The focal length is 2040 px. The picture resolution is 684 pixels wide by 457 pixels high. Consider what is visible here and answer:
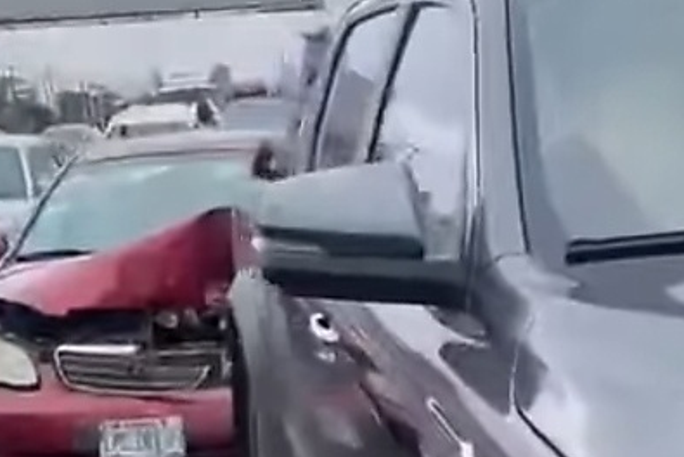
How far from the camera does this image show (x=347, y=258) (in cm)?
322

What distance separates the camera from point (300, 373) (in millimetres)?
4884

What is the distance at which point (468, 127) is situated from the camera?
3572 mm

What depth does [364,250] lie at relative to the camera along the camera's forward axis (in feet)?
10.5

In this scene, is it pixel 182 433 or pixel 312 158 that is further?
pixel 182 433

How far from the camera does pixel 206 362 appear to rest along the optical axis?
8078 millimetres

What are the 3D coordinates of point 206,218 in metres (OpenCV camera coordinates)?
(-0.53, -0.04, 7.97)

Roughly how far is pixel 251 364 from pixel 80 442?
7.10 ft

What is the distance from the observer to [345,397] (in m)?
4.13

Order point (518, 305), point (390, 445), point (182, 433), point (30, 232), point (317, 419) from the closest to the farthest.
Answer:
point (518, 305) → point (390, 445) → point (317, 419) → point (182, 433) → point (30, 232)

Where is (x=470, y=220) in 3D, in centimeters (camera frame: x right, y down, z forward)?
(21, -1, 337)

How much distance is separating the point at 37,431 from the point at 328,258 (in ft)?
16.4

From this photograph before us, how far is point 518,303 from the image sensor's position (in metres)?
2.99

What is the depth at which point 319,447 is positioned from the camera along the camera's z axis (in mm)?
4568

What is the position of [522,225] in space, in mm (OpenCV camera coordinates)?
(287, -4, 3266)

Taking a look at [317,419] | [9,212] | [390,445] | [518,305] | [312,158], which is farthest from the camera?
[9,212]

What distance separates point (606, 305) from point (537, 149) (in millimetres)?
606

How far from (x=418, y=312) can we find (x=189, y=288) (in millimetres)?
4522

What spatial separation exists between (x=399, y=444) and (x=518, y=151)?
55 cm

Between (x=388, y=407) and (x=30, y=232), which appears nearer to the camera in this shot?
(x=388, y=407)

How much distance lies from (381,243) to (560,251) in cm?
28

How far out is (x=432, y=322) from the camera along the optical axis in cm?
345

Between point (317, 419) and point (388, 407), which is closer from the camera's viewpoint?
point (388, 407)
